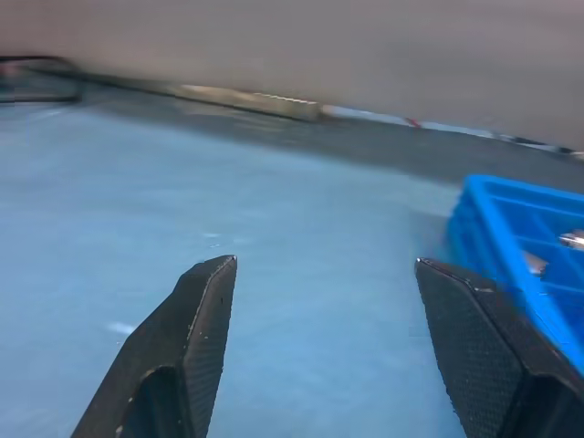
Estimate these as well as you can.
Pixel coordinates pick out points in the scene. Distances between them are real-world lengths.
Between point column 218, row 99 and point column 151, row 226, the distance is 381 mm.
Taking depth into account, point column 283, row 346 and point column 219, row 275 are 126 mm apart.
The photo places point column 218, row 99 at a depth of 597 mm.
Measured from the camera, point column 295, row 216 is 324 mm away.
